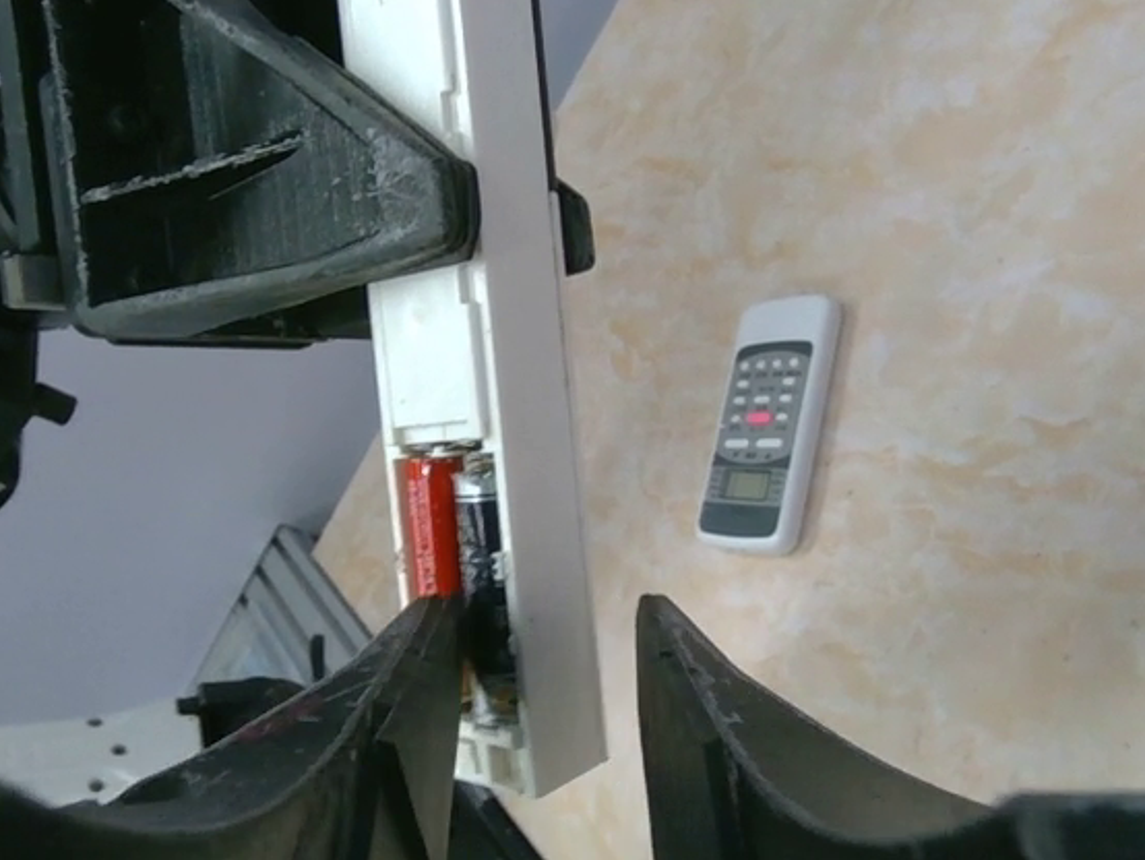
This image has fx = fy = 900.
Would a 3 cm slot accommodate the remote widthwise?

no

The remote, length end to end in cm?

13.4 cm

